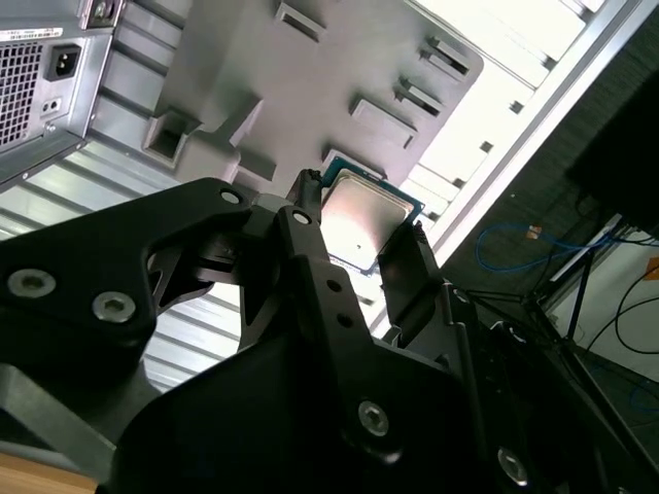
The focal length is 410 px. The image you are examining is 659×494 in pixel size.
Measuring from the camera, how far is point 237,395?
2.54 inches

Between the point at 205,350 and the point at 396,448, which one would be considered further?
the point at 205,350

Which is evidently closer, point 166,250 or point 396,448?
point 396,448

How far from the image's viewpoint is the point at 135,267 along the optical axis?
7.4 cm

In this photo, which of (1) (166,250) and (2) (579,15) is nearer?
(1) (166,250)

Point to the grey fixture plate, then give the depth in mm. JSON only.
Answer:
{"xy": [309, 73], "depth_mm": 324}

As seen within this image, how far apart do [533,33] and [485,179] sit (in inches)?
4.86

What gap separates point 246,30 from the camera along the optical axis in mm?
309

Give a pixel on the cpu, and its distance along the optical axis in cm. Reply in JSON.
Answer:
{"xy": [368, 208], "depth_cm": 14.4}

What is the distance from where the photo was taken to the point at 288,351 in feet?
0.253

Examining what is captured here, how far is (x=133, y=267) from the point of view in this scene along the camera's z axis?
7.4cm

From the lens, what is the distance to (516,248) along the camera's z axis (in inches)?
55.46

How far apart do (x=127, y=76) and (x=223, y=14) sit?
97 millimetres

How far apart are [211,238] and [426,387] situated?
0.201ft

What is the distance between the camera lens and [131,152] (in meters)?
0.364

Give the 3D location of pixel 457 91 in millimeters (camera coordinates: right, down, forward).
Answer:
(105, -126, 331)

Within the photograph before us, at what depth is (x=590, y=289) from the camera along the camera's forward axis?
131.7cm

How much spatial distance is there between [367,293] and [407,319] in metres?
0.315

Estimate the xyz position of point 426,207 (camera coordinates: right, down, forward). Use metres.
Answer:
(0.095, -0.036, 0.394)
